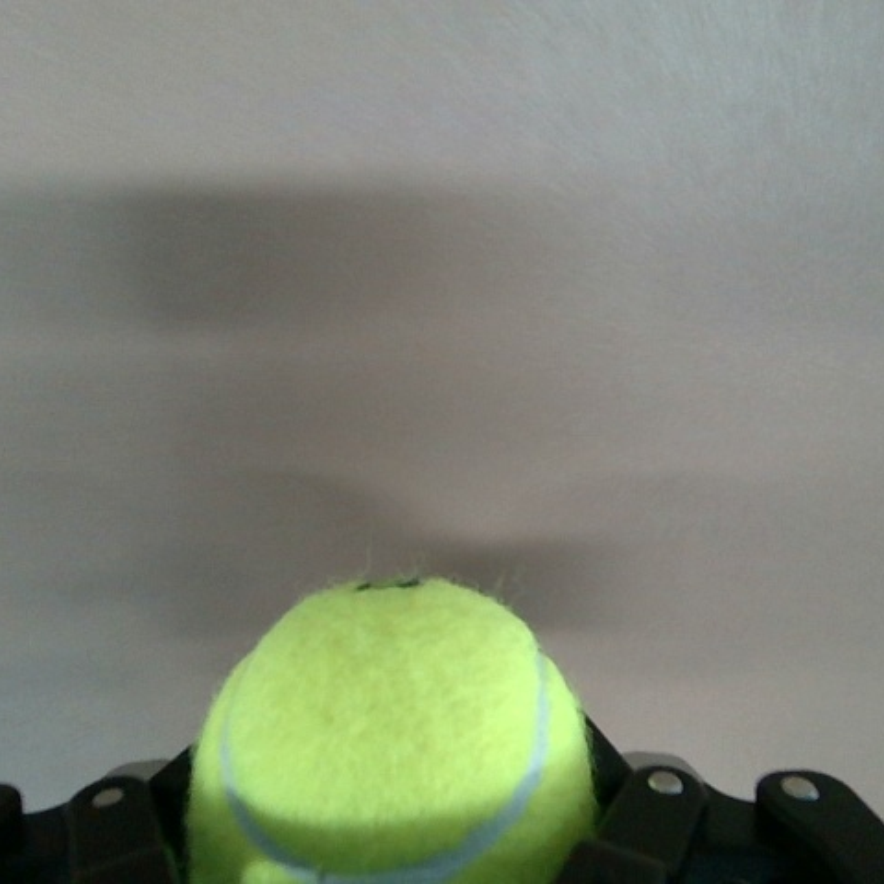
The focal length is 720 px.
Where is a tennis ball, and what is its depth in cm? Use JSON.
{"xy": [398, 737], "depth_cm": 11.0}
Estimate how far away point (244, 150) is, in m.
0.15
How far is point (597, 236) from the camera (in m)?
0.16
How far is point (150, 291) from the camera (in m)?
0.17
